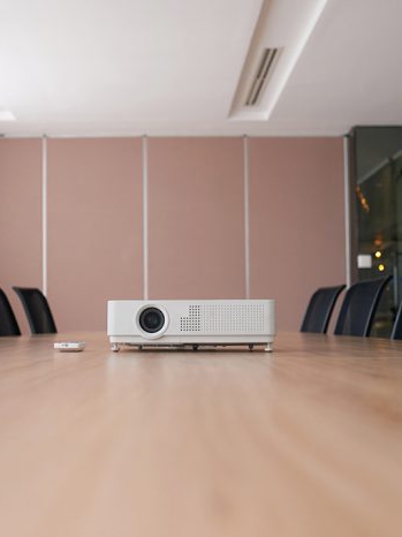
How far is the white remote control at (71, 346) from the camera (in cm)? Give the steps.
Opposite edges: (53, 346), (85, 346)
Real size across the line of sight ≈ 7.7 cm
Size in the image = 85 - 53 = 32 px
Focal length ≈ 610 px
Distance from the camera = focal length * real size / size in the image = 610 * 7.7 / 32 = 146.8 cm
